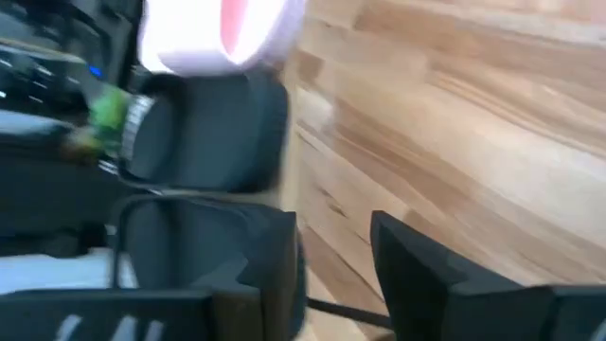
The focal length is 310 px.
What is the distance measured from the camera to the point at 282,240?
80 mm

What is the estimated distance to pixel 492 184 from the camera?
0.238 meters

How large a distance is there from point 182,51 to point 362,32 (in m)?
0.225

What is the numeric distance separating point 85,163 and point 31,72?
125.21 inches

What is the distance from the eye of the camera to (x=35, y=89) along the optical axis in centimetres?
290.8

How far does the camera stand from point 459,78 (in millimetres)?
266

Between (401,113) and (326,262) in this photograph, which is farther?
(326,262)

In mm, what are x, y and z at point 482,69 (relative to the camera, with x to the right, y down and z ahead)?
(144, -84, 253)

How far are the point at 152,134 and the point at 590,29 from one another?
35.4 cm

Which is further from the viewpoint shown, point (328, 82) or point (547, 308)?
point (328, 82)

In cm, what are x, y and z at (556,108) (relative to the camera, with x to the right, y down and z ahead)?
(17.5, -4.4, 21.4)

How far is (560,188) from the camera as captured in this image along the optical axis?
0.208m

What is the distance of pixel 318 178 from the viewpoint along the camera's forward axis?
37.2 cm

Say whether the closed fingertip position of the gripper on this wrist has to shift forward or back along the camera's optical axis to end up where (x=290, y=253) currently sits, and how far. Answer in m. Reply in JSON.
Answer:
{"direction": "back", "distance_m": 0.027}

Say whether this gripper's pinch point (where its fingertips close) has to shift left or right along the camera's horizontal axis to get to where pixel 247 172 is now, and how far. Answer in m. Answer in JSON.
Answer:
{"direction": "left", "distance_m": 0.043}

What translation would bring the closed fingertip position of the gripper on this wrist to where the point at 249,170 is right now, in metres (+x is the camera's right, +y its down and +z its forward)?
(-0.042, -0.019, 0.055)

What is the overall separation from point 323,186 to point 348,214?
50mm

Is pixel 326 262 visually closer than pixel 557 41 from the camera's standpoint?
No

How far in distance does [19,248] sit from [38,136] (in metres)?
0.262

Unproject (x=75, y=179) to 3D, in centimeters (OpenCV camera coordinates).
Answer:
(-56.9, 2.0, 74.0)

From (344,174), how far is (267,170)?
0.613 ft

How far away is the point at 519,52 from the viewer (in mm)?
235

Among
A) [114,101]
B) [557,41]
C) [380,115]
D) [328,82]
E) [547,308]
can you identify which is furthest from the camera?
[114,101]

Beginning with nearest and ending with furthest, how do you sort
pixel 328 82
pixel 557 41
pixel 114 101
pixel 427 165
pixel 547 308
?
1. pixel 547 308
2. pixel 557 41
3. pixel 427 165
4. pixel 328 82
5. pixel 114 101

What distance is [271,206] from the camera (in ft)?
0.631

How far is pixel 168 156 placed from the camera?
269mm

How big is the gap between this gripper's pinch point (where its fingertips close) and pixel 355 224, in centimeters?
22.4
